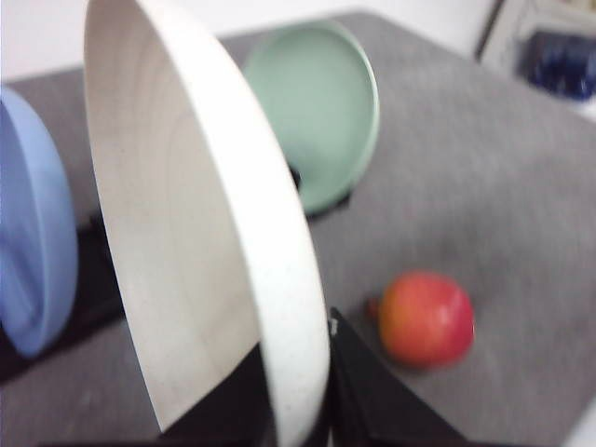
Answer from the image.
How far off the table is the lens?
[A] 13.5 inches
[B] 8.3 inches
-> [A]
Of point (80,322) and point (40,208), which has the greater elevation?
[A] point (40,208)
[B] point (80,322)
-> [A]
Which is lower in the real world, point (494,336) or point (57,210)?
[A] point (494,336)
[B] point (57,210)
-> [A]
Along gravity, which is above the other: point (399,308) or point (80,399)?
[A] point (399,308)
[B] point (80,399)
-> [A]
